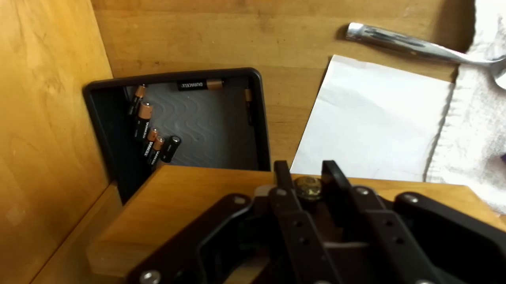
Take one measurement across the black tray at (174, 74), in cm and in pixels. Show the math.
Real size ~ 17.7 cm
Edges: (98, 145), (264, 107)
Size in pixels = sqrt((264 - 98)**2 + (145 - 107)**2) = 170 px
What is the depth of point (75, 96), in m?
0.267
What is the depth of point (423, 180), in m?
0.358
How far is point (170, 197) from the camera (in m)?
0.174
